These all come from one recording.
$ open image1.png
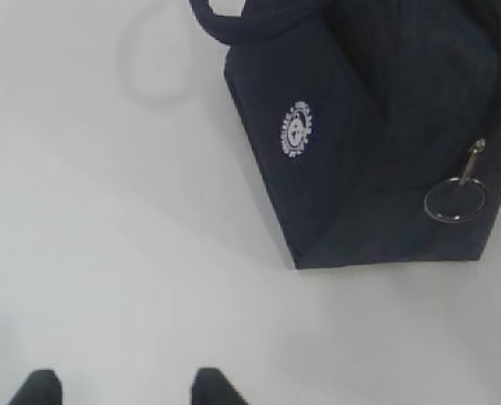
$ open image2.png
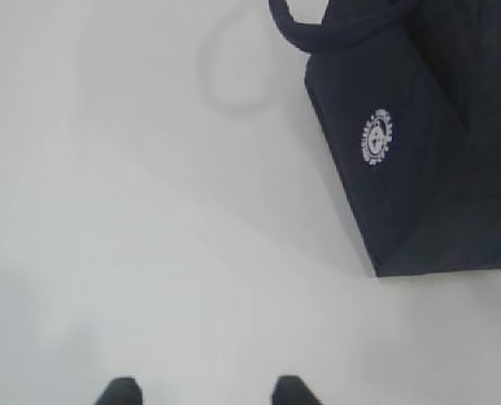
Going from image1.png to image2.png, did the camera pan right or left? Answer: left
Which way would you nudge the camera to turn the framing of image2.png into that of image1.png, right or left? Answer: right
